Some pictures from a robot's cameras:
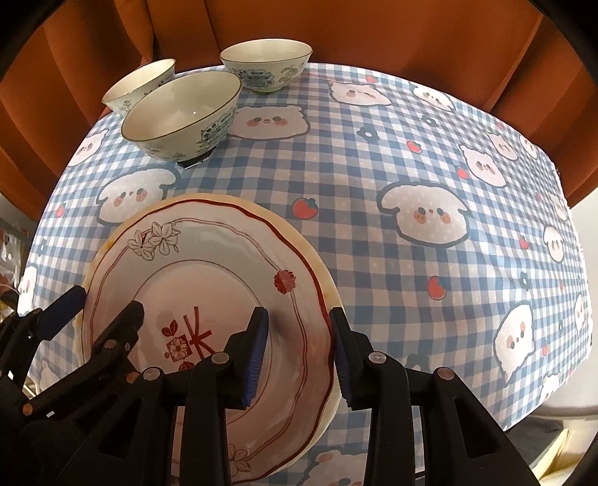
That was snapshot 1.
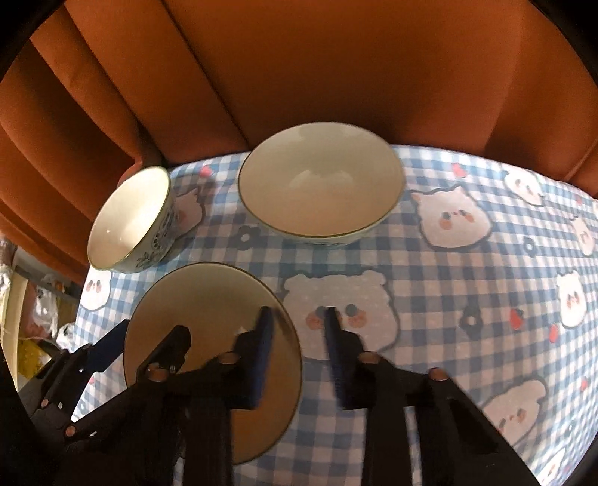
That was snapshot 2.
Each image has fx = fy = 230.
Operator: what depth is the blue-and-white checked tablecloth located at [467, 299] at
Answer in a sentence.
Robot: It's about 6.5 in away.
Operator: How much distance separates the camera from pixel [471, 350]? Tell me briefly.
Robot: Close to 5.7 in.
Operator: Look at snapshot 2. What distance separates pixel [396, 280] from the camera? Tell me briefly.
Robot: Approximately 7.3 in.
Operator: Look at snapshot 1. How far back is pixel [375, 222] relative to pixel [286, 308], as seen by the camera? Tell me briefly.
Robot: By about 3.3 in.
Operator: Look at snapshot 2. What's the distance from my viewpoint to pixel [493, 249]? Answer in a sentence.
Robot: It's 7.0 in away.
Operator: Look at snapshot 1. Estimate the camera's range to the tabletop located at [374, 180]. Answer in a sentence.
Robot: It's roughly 8.7 in from the lens.
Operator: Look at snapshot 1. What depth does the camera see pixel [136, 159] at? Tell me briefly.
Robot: Estimated at 8.8 in.
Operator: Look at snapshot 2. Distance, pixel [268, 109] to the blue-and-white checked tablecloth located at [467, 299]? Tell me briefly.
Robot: Roughly 11.4 in.
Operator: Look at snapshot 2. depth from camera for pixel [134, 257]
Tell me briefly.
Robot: Around 6.5 in.
